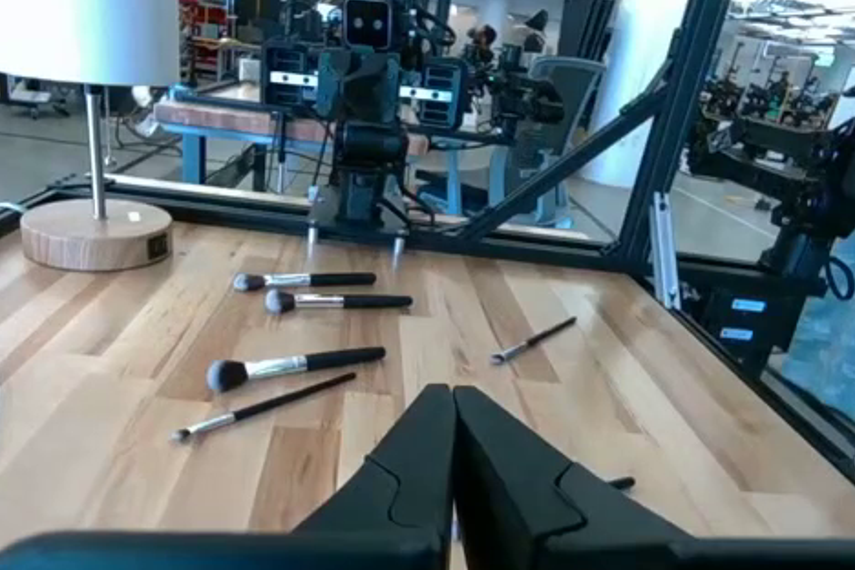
Relative to where the hand is now, is the silver ferrule at [274, 366] left or right?
Answer:
Left.
Is it a move to the right to line the TCP up with the makeup brush at [229, 373]? True or false?
Answer:
False.
How far in the gripper's pointing direction does the makeup brush at [229, 373] lie beyond the fingertips?
Answer:
28.2 centimeters.
What advance is still needed to bring the fingertips level with the silver ferrule at [274, 366]?
Answer:
30.6 centimeters.
